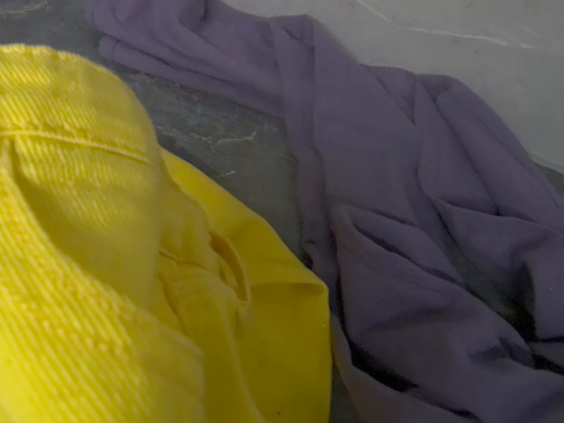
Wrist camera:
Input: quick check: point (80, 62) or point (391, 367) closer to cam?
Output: From the camera's viewpoint, the closer of point (80, 62) and point (391, 367) is point (80, 62).
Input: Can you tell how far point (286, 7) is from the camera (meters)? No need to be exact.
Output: From where the picture was taken, point (286, 7) is about 0.45 m away.
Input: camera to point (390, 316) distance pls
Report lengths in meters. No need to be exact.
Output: Relative to the camera, point (390, 316) sits at a depth of 0.32 m.
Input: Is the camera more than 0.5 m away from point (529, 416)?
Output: No
